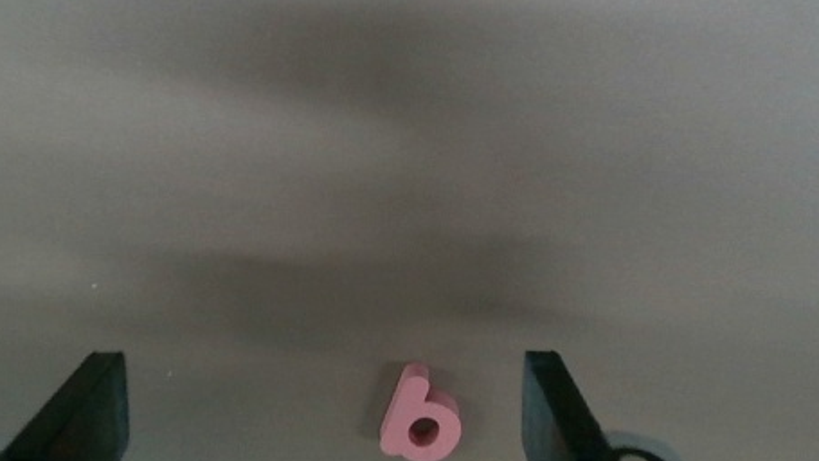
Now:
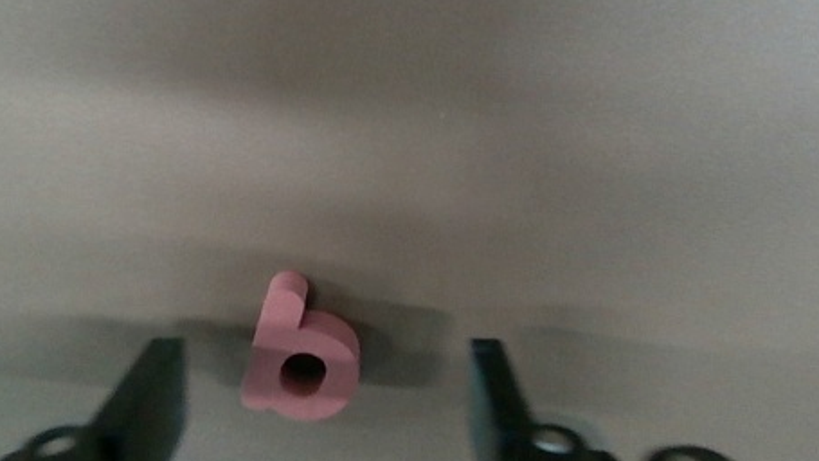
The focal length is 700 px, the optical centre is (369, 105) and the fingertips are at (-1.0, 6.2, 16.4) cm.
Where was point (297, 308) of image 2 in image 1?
[424, 388]
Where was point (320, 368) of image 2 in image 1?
[436, 427]
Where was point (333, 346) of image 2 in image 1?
[446, 413]
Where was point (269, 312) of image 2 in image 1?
[401, 391]
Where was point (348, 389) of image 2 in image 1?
[455, 440]
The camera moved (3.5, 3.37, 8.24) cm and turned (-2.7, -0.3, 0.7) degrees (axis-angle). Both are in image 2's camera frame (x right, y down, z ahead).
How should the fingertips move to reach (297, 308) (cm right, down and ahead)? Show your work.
Match in image 1: (424, 388)
Lens distortion: small
Without the rotation = (424, 388) rotated by (2.7, 0.3, -0.7) degrees = (430, 350)
Parallax in x = 430 - 297 = 133 px
Pixels from centre = 430 - 369 = 61 px
Depth = (focal length * move right - pixels from centre * move ahead) / parallax = (700 * 3.5 - 61 * 8.24) / 133 = (2450 - 502.64) / 133 = 1947.36 / 133 = 14.6 cm
Right of the camera = (x - centre x) * depth / focal length = (297 - 369) * 14.6 / 700 = -1.5 cm
Down from the camera = (y - centre y) * depth / focal length = (308 - 105) * 14.6 / 700 = 4.2 cm
From the fingertips = (right, down, depth) - fingertips = (-1.5, 4.2, 14.6) - (-1.0, 6.2, 16.4) = (-0.5, -2.0, -1.8) cm
Between the fingers? no
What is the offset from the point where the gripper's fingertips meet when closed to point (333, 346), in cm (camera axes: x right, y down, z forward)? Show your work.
Match in image 1: (446, 413)
Lens distortion: small
Without the rotation = (446, 413) rotated by (2.7, 0.3, -0.7) degrees = (452, 374)
Parallax in x = 452 - 333 = 119 px
Pixels from centre = 452 - 369 = 83 px
Depth = (focal length * move right - pixels from centre * move ahead) / parallax = (700 * 3.5 - 83 * 8.24) / 119 = (2450 - 683.92) / 119 = 1766.08 / 119 = 14.8 cm
Right of the camera = (x - centre x) * depth / focal length = (333 - 369) * 14.8 / 700 = -0.8 cm
Down from the camera = (y - centre y) * depth / focal length = (346 - 105) * 14.8 / 700 = 5.1 cm
From the fingertips = (right, down, depth) - fingertips = (-0.8, 5.1, 14.8) - (-1.0, 6.2, 16.4) = (0.2, -1.1, -1.6) cm
Between the fingers? maybe
